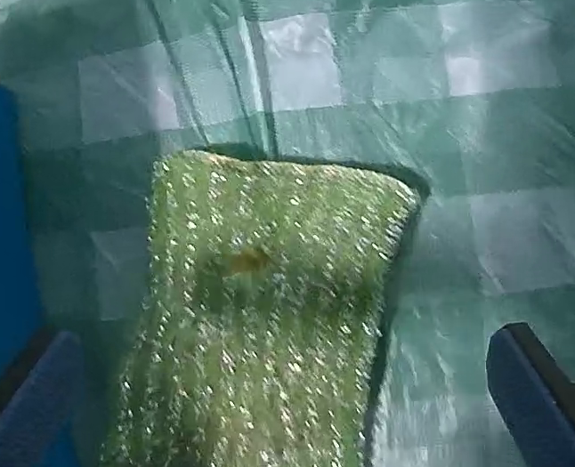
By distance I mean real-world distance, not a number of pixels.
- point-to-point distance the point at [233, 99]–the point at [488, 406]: 12.2 cm
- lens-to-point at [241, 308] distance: 15.0 cm
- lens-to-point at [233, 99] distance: 16.2 cm
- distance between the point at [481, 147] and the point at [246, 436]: 10.9 cm
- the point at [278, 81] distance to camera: 16.0 cm
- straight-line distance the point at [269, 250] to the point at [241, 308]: 1.8 cm
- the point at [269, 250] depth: 15.0 cm
